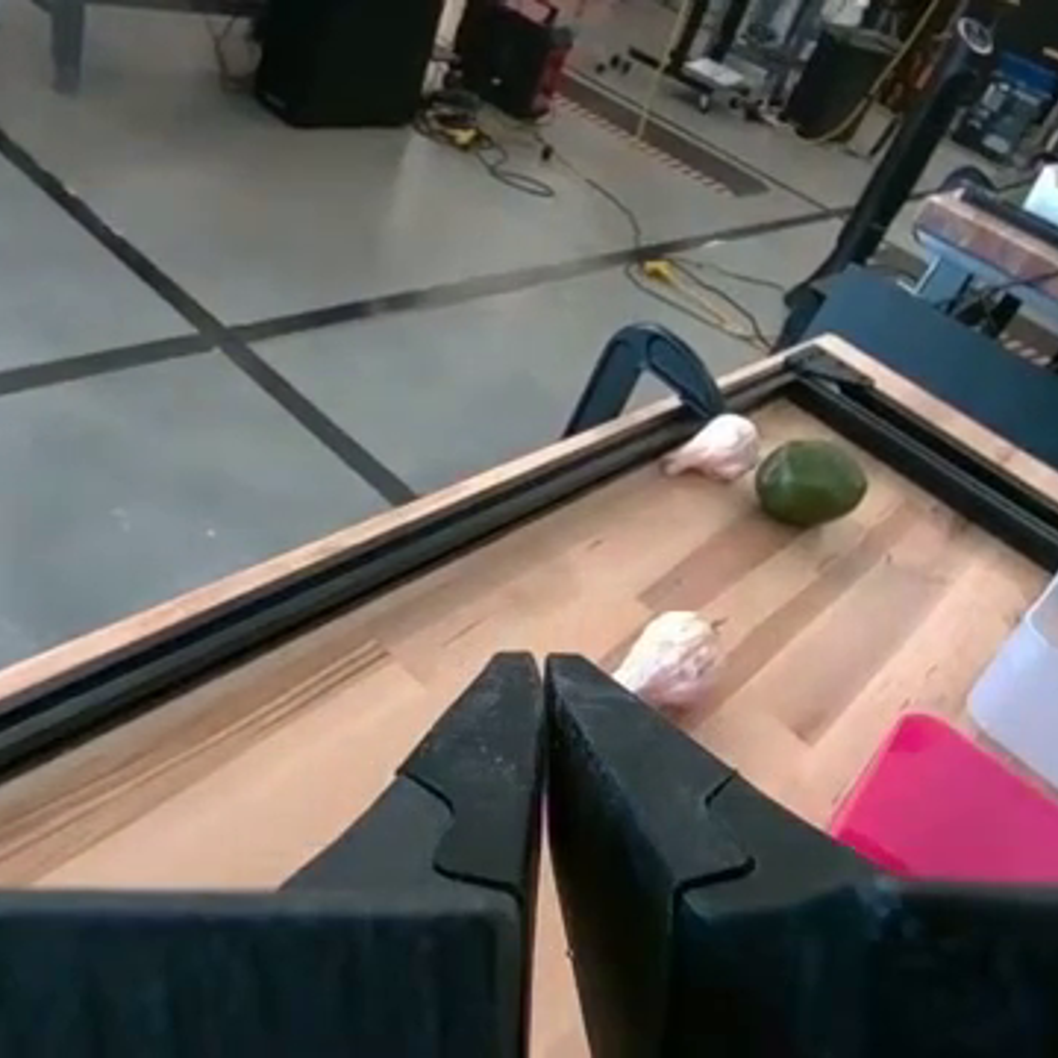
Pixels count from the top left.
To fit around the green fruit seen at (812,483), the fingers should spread 7 centimetres.
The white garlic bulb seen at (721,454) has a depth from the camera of 61 centimetres.
